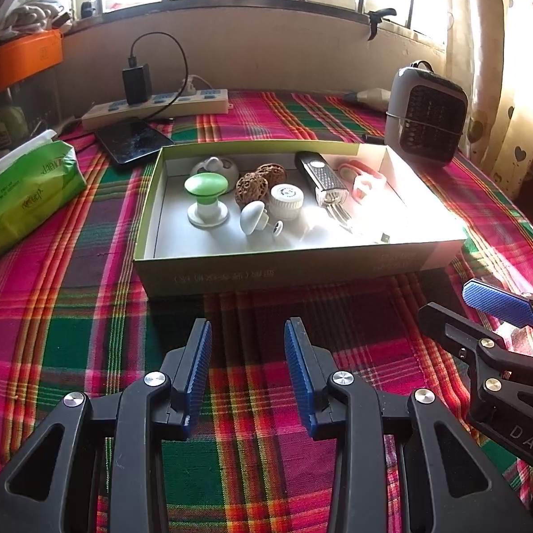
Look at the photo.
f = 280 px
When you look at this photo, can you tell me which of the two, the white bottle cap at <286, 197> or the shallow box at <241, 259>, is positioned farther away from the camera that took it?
That's the white bottle cap.
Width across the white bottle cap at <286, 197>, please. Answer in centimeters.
Maybe 2.6 cm.
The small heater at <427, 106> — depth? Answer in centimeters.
25.1 cm.
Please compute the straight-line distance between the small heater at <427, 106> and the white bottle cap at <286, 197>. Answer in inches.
Straight line: 9.6 in.
